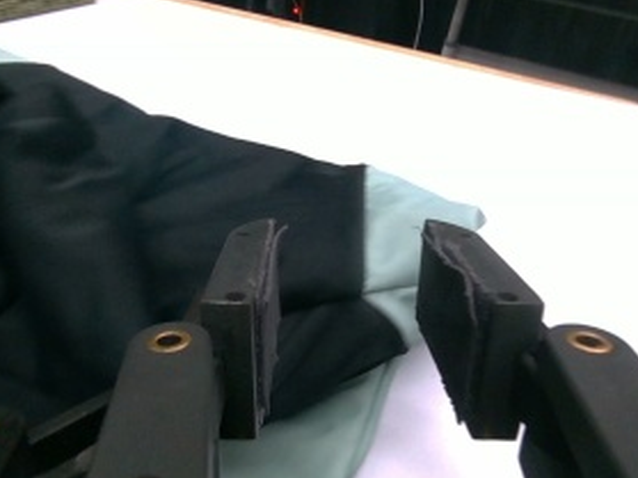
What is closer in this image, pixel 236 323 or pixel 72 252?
pixel 236 323

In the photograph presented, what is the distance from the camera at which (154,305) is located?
18.9 centimetres

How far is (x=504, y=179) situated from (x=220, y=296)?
11.41 inches

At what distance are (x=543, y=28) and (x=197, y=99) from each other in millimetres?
1597

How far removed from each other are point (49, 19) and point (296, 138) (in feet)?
1.067

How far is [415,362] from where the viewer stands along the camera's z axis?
0.651 feet

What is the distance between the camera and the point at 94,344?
0.550 ft

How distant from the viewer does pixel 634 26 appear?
153.1 centimetres

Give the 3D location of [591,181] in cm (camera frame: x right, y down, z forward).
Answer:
(18.4, -3.9, 33.8)

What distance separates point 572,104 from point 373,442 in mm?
403

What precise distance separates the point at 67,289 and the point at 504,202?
24.4 cm

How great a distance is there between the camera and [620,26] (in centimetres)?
154.4

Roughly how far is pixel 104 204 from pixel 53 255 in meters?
0.033

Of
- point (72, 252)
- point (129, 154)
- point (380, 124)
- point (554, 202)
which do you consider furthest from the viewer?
point (380, 124)

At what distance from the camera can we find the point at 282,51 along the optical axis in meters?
0.483

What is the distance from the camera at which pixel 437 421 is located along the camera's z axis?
17.8 cm

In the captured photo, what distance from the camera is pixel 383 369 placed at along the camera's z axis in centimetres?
19.2

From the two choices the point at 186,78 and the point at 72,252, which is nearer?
the point at 72,252

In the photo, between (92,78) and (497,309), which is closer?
(497,309)

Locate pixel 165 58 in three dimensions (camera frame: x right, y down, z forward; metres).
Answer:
(-0.134, -0.158, 0.433)

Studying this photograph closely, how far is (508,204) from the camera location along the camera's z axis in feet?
0.997

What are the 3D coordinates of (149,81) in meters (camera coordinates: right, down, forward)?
(-0.133, -0.124, 0.389)

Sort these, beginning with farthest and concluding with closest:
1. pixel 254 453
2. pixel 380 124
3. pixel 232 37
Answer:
pixel 232 37, pixel 380 124, pixel 254 453
